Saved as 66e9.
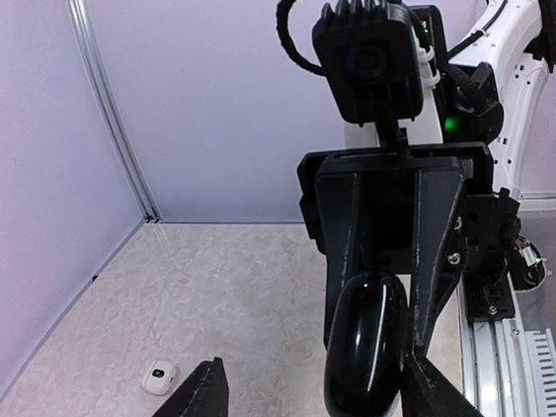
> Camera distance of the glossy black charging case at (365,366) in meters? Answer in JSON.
{"result_m": 0.088}
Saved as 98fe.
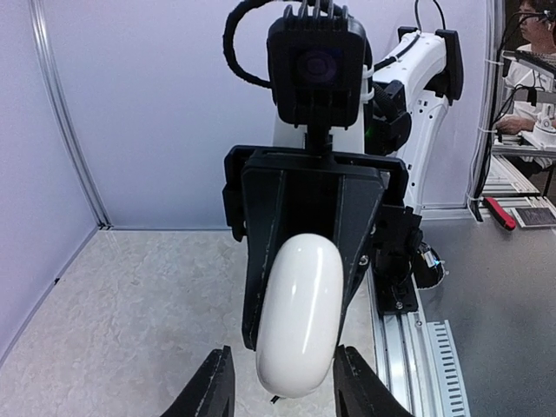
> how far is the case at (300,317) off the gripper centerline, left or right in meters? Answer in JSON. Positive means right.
{"right_m": 0.005}
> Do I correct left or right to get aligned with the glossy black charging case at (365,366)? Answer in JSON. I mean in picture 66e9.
{"result": "right"}
